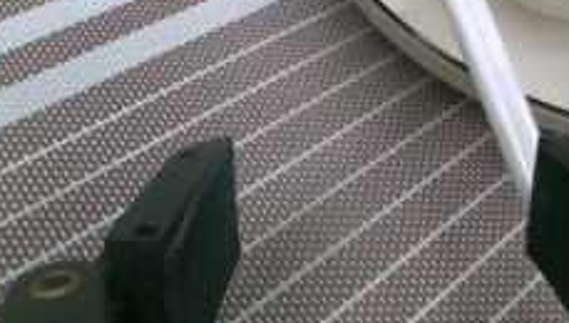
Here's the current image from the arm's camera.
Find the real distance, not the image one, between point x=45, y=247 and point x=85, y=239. approx. 9 millimetres
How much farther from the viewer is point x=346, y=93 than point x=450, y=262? approx. 22 millimetres
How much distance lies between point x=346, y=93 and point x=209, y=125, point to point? approx. 41 millimetres
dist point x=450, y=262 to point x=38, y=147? approx. 110 millimetres
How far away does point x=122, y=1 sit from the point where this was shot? approx. 168 millimetres
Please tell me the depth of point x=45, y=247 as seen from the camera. approx. 132 millimetres
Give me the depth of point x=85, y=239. approx. 133 millimetres
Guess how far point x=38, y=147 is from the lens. approx. 143 millimetres
